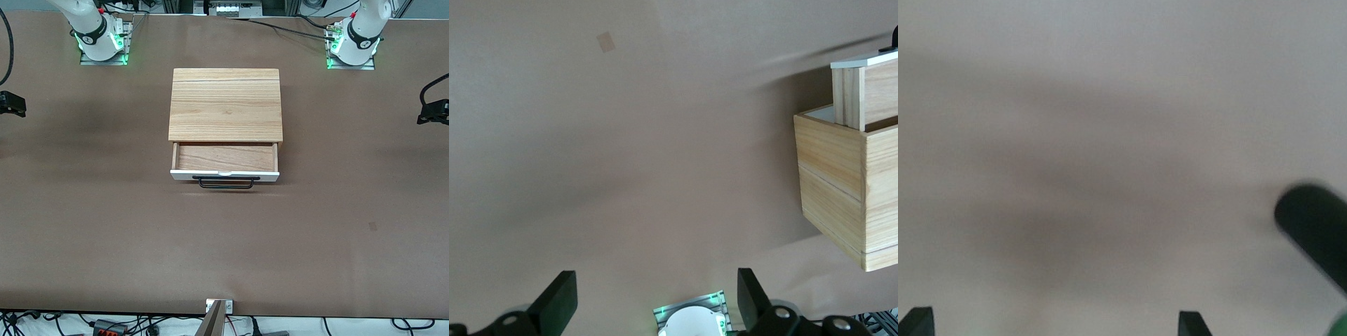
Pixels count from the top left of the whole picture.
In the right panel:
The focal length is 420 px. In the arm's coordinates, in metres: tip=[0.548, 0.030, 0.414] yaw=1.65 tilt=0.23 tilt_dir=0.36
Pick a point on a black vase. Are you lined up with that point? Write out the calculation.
Black vase: at (1336, 235)
Where the gripper would land: (1055, 114)
Offset right in the picture ~ 0.329 m
Offset up in the picture ~ -0.131 m
Picture right, in the arm's axes = (cos(yaw), sin(yaw)) = (cos(1.65), sin(1.65)) = (-0.079, 0.997)
Picture up, in the arm's axes = (-sin(yaw), cos(yaw)) = (-0.997, -0.079)
Move = offset right * picture right + offset up * picture up = 0.329 * (-0.079, 0.997) + (-0.131) * (-0.997, -0.079) = (0.105, 0.338) m
Goal = tip + move = (0.548, 0.030) + (0.105, 0.338) = (0.653, 0.368) m
Length of the move = sqrt(0.105**2 + 0.338**2) = 0.354 m
Lined up (within 0.02 m)? 0.354 >= 0.02, so no
